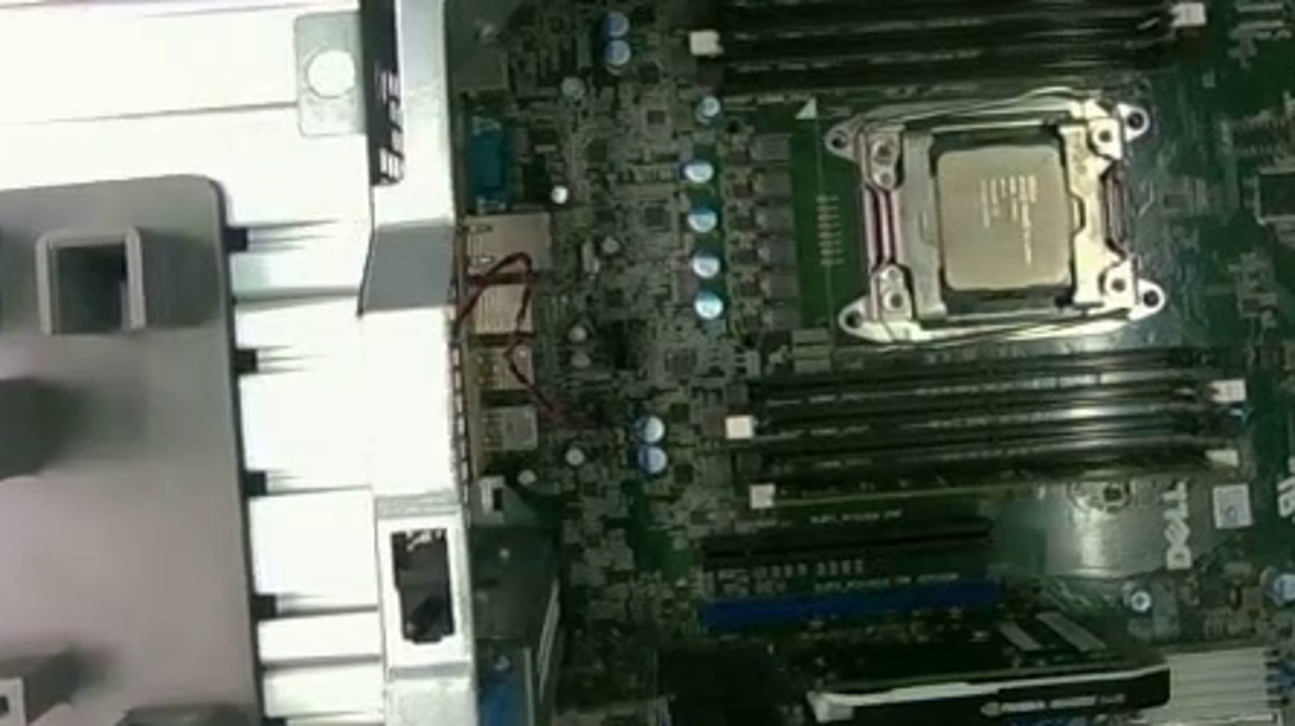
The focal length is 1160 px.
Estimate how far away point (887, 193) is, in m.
0.356
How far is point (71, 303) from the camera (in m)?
0.336
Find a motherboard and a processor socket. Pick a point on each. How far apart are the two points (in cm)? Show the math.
Motherboard: pixel (953, 329), depth ≈ 35.7 cm
Processor socket: pixel (991, 198), depth ≈ 35.4 cm
Gap in the image plane ≈ 4.2 cm
Depth gap = 35.7 - 35.4 = 0.3 cm
Distance = sqrt(gap in the image plane^2 + depth gap^2) = sqrt(4.2^2 + 0.3^2) = 4.2 cm
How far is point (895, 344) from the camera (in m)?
0.358
